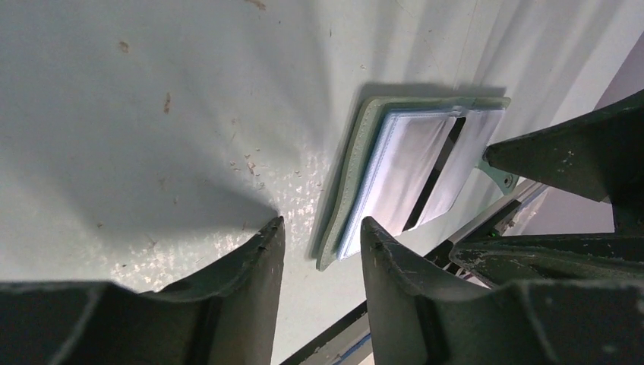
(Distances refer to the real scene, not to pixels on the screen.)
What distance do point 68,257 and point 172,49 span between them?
0.07 meters

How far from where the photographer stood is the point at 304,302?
0.21 meters

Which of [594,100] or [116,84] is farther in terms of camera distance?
[594,100]

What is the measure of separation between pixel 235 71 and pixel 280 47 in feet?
0.06

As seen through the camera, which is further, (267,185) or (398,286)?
(267,185)

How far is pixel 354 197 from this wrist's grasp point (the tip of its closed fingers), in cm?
3.2

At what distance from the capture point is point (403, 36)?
0.14 meters

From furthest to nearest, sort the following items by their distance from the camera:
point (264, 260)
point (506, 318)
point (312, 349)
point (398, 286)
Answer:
point (312, 349) → point (264, 260) → point (398, 286) → point (506, 318)

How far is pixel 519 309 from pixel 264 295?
0.07m

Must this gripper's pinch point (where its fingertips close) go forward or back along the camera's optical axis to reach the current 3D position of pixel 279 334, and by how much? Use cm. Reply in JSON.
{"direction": "forward", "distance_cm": 6.6}

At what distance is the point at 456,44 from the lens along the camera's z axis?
16.6cm

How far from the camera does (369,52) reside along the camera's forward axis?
130 mm

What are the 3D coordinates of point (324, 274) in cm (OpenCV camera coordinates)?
(0.0, 5.9, 21.1)

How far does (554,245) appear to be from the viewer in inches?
5.14

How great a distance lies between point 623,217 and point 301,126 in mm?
190

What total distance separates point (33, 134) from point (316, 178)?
100 millimetres

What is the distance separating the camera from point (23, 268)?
90 millimetres

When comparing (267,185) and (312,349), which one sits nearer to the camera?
(267,185)

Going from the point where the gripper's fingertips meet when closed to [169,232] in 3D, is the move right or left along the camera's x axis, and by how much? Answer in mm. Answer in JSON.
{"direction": "left", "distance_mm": 53}

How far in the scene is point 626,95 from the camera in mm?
493

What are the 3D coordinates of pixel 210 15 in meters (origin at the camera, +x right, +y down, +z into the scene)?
(-0.030, -0.044, 0.086)

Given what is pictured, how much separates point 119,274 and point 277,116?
0.253 feet

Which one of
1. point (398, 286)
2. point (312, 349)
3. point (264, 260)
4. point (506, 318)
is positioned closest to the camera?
point (506, 318)

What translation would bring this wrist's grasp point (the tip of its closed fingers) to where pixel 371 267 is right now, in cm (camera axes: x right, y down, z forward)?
(1.7, 0.8, -4.4)

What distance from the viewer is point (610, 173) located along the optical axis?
18.8 cm

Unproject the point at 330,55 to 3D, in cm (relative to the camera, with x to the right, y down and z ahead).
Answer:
(0.2, -4.6, 11.9)

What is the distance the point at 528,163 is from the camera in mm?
207
